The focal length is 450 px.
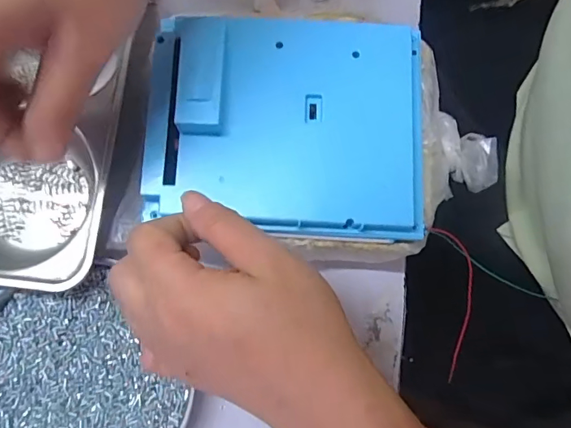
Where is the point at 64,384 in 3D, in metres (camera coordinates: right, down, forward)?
(-0.135, 0.104, 0.264)

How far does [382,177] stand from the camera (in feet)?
0.82

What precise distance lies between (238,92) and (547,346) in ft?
1.05

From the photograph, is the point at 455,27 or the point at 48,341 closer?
the point at 48,341

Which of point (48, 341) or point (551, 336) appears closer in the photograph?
point (48, 341)

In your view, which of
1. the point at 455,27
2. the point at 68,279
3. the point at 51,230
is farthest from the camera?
the point at 455,27

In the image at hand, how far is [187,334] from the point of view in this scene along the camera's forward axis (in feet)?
0.58

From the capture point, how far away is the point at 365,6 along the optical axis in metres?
0.34

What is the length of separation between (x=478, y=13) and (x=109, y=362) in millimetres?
929

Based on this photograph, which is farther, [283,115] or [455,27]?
[455,27]

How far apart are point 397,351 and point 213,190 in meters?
0.16

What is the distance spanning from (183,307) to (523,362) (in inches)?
12.36

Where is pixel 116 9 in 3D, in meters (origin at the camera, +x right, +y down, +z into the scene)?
(-0.065, -0.078, 0.166)

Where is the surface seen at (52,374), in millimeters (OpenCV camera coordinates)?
(-143, 98, 264)

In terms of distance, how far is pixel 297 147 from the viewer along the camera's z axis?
0.826 ft

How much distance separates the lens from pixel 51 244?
11.10 inches

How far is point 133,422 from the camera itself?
259 millimetres

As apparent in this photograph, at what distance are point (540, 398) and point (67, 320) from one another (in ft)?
1.21

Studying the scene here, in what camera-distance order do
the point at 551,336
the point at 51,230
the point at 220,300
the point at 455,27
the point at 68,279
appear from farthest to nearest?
the point at 455,27, the point at 551,336, the point at 51,230, the point at 68,279, the point at 220,300

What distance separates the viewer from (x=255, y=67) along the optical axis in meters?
0.26

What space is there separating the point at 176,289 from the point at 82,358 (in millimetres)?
131

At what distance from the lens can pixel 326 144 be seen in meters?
0.25

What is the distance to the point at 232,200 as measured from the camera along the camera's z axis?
245 mm
